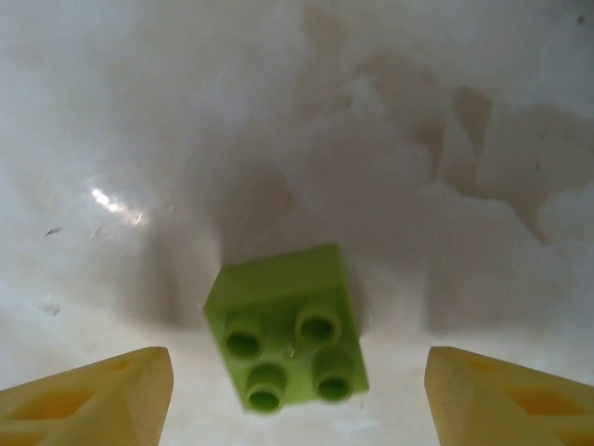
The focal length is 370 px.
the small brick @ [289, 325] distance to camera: 8 cm
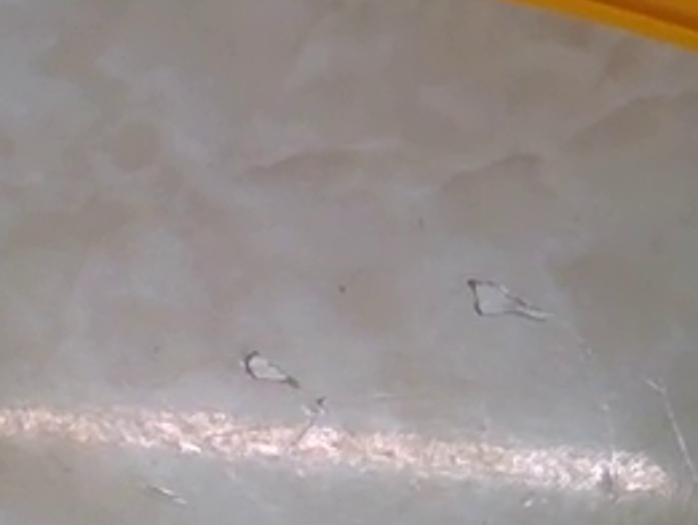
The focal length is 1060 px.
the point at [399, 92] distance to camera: 21 cm
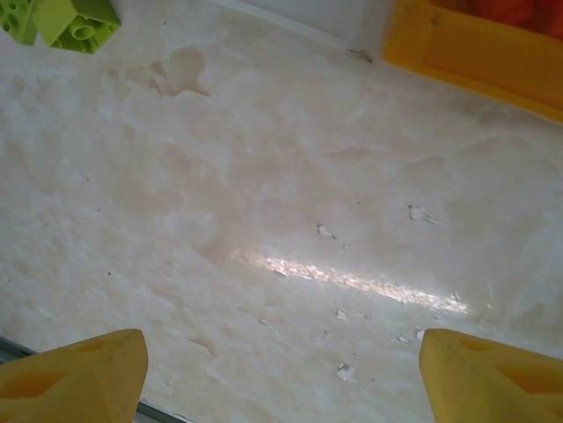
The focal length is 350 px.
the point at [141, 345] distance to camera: 9 cm
